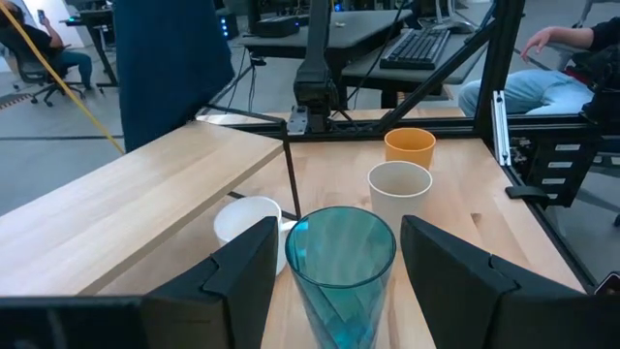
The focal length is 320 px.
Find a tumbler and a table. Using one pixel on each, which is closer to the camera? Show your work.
Tumbler: at (341, 262), depth ≈ 30.5 cm
Table: at (528, 211), depth ≈ 49.2 cm
Compare the depths: 30.5 < 49.2
Closer: tumbler
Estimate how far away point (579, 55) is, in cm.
154.7
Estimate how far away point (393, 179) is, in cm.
45.2
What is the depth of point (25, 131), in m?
3.258
